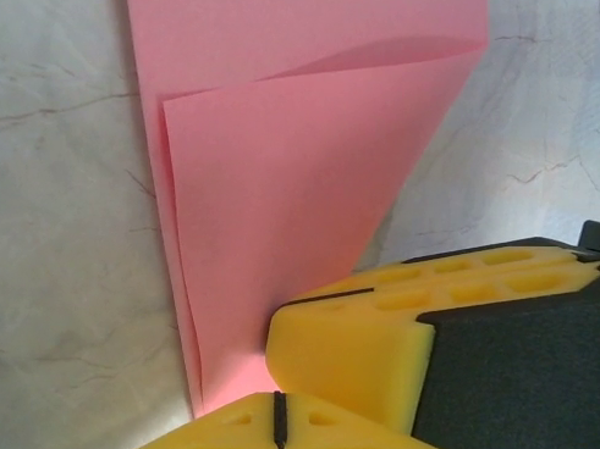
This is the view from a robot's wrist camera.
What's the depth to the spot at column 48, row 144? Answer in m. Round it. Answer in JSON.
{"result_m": 0.07}
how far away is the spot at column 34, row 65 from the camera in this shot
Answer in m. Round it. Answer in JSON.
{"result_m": 0.06}
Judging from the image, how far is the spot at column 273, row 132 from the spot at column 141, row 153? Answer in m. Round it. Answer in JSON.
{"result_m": 0.03}
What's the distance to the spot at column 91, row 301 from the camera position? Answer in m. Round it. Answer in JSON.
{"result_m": 0.08}
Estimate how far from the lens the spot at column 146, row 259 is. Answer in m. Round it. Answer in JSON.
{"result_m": 0.08}
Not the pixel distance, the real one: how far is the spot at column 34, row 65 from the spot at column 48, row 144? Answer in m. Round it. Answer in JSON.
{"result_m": 0.01}
